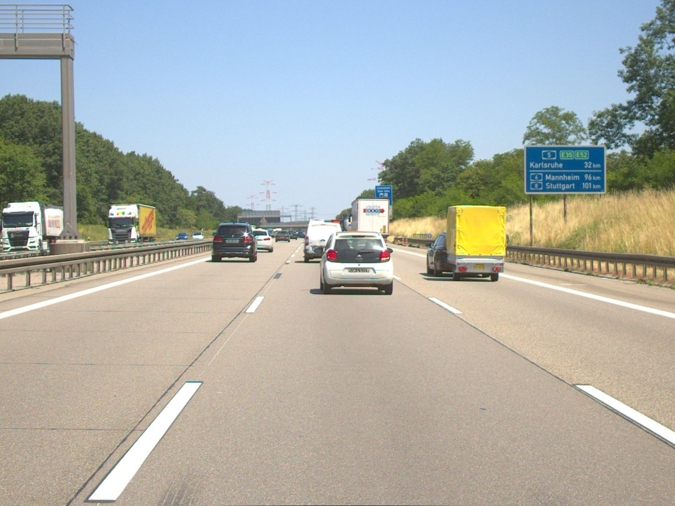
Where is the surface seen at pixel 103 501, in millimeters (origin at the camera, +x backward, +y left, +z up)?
(-7731, 1251, -1320)

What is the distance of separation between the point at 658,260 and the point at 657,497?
3717 cm

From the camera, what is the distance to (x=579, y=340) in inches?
749

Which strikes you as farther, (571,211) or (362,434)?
(571,211)

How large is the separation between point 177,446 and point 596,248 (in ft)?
176

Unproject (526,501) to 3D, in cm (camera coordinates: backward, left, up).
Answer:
(-794, -104, -136)

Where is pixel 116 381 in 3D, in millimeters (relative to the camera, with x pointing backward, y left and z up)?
(-13637, 2086, -1206)

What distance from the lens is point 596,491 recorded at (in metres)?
8.24

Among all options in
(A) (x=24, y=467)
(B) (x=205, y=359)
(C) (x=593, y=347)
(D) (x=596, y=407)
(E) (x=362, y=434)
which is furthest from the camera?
(C) (x=593, y=347)

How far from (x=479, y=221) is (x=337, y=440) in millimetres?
31948

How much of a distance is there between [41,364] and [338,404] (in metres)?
4.29

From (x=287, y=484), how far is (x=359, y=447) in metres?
1.54

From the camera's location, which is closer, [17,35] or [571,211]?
[17,35]

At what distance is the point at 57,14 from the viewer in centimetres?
4845

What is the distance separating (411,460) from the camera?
9.23 m

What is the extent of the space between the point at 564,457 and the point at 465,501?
1751 mm

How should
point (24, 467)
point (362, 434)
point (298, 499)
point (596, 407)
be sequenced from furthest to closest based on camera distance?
point (596, 407)
point (362, 434)
point (24, 467)
point (298, 499)

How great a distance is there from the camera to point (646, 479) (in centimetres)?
848

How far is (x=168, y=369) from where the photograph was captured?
14846 mm

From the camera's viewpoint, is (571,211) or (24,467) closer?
(24,467)

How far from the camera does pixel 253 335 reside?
19.2m

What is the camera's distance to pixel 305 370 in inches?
590

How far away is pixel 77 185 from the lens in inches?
1873
